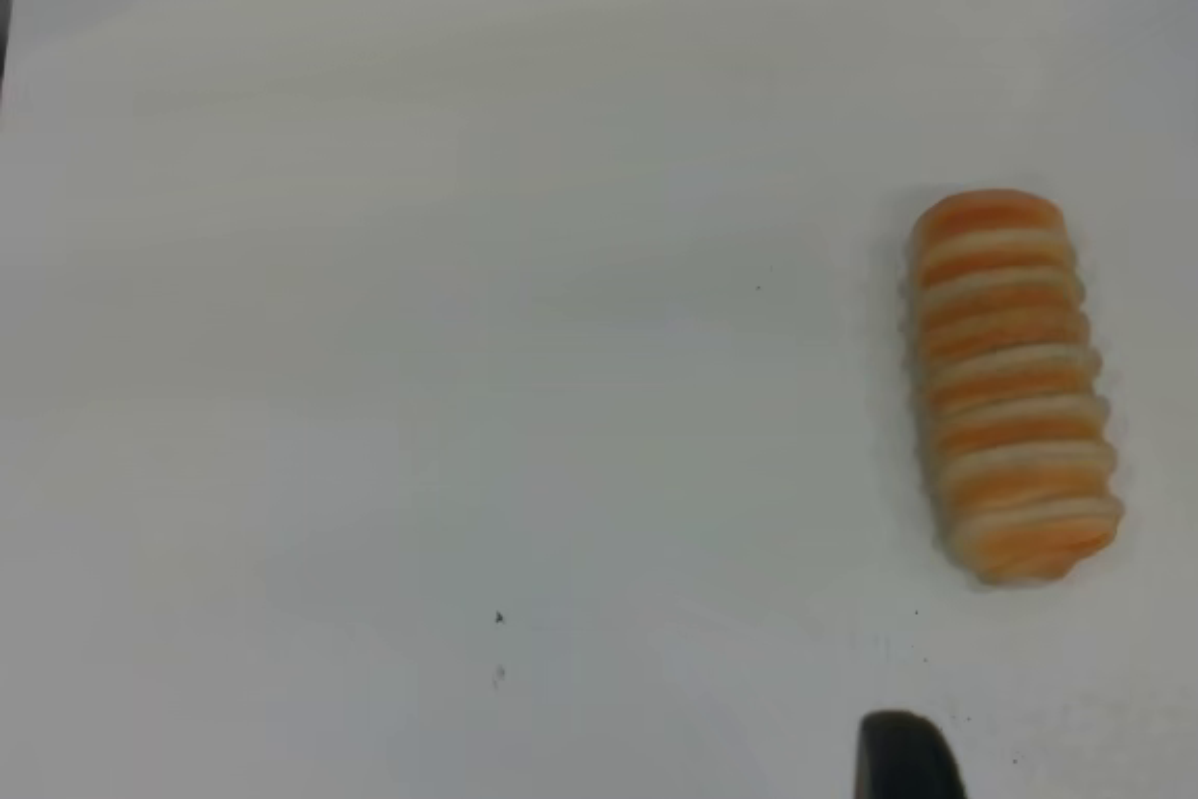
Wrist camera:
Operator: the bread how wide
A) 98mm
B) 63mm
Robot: B) 63mm
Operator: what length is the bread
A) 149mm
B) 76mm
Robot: A) 149mm
